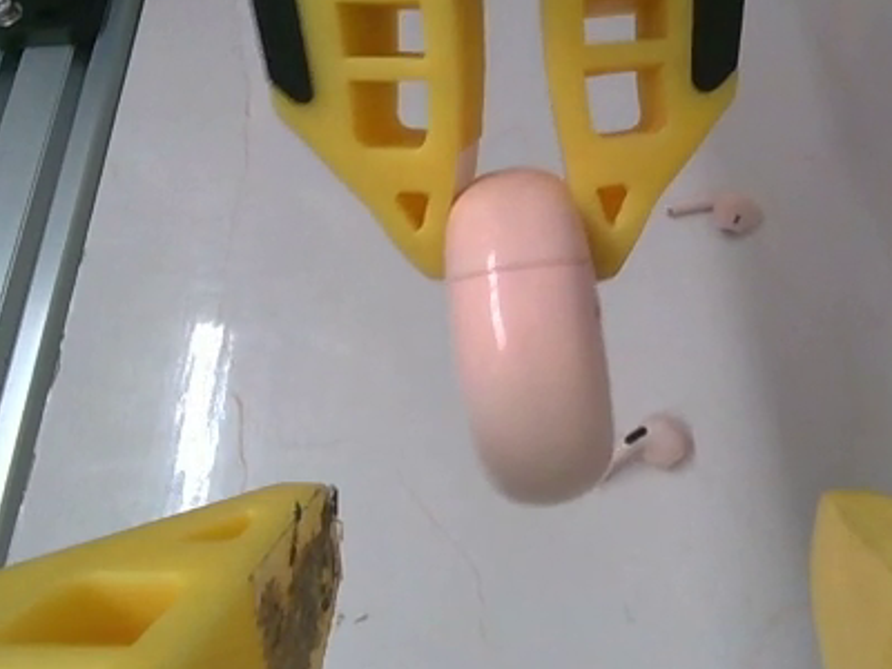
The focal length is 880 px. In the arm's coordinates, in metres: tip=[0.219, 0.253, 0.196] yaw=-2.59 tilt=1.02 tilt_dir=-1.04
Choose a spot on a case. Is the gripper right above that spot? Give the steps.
Case: pixel (529, 348)
Going straight down, the gripper lands at: (548, 664)
Error right in the picture: about -0.005 m
Error up in the picture: about 0.022 m
Picture right, in the arm's axes = (cos(yaw), sin(yaw)) = (cos(-2.59), sin(-2.59)) = (-0.852, -0.524)
Picture up, in the arm's axes = (-sin(yaw), cos(yaw)) = (0.524, -0.852)
Move = error right * picture right + error up * picture up = -0.005 * (-0.852, -0.524) + 0.022 * (0.524, -0.852) = (0.016, -0.016) m
New position = tip + move = (0.219, 0.253) + (0.016, -0.016) = (0.235, 0.237) m
Length of the move = sqrt(0.016^2 + (-0.016)^2) = 0.023 m
Lined up (within 0.02 m)? 0.023 >= 0.02, so no
